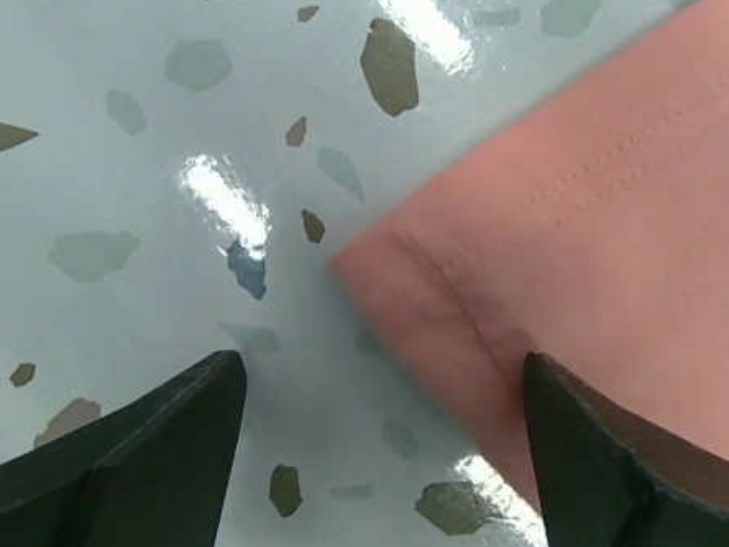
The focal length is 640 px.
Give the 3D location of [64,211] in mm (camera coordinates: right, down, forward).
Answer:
(-70, -15, 156)

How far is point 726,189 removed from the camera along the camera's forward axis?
13.9 cm

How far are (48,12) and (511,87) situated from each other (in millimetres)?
106

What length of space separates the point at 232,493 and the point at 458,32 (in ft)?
0.407

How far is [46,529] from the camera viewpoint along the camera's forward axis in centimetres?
7.1

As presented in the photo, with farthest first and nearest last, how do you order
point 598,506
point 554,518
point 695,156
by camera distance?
1. point 695,156
2. point 554,518
3. point 598,506

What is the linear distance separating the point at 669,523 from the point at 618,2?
0.113 meters

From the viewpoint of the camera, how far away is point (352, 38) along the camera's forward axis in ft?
0.467

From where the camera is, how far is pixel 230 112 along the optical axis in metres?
0.148

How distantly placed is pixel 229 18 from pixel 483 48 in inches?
2.26

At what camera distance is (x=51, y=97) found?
151mm

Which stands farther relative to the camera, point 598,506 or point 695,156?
point 695,156

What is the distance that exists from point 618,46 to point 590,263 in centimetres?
4.9

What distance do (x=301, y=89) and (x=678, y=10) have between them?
86mm

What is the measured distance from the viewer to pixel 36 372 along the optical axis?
0.164 metres

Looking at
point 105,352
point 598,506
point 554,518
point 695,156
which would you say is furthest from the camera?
point 105,352

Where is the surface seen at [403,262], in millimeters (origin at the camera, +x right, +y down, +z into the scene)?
(9, -3, 150)

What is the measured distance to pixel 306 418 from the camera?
15.9 cm

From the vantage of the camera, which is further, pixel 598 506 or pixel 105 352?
pixel 105 352

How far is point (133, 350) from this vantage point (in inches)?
6.31

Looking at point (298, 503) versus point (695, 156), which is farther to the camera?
point (298, 503)

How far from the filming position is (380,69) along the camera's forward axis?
0.469 feet

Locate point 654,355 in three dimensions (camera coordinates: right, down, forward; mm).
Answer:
(69, 20, 148)
